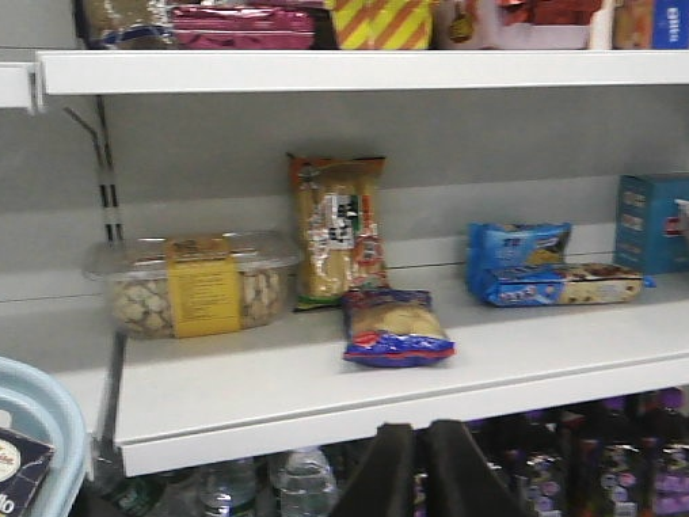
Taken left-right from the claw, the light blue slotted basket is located 181 millimeters left.
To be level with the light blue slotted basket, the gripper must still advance 189 millimeters.
